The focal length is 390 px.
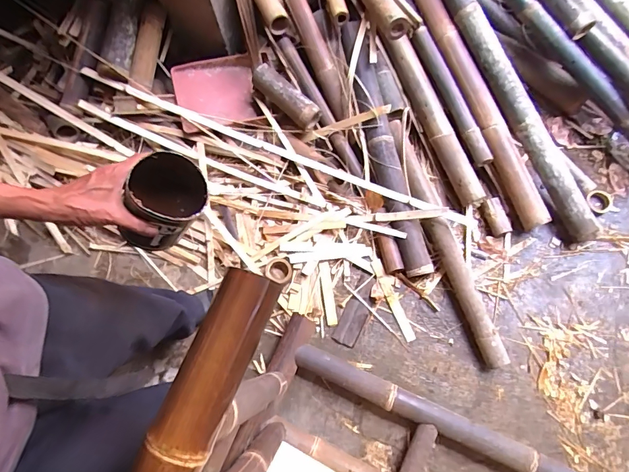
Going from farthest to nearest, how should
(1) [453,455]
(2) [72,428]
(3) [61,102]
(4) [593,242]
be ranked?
(3) [61,102] → (4) [593,242] → (1) [453,455] → (2) [72,428]

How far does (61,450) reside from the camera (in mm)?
493

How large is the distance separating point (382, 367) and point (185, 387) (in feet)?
2.765

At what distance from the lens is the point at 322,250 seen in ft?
4.167

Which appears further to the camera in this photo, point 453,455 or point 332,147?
point 332,147

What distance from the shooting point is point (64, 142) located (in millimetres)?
1330

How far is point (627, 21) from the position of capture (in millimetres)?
1232

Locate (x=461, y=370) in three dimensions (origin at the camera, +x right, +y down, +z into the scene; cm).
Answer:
(44.7, 41.1, 118.6)

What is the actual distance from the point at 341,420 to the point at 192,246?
0.722 m

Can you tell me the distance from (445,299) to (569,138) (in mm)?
726

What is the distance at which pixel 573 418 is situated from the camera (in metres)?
1.124

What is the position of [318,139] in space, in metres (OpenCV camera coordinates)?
(0.015, -0.348, 1.400)

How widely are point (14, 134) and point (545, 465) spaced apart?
1.898m

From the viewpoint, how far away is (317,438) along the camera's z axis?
1101 mm

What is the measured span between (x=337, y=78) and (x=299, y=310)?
0.801m

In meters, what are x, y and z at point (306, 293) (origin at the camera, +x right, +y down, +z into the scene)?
(-0.024, 0.184, 1.238)

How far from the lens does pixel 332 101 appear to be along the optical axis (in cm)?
142.7

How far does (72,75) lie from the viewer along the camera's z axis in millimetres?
1405

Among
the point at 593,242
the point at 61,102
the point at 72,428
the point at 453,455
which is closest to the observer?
the point at 72,428

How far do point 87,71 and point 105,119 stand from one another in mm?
187

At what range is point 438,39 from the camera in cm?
129.8

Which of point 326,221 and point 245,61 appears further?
point 245,61

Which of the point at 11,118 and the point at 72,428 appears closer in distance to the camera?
the point at 72,428
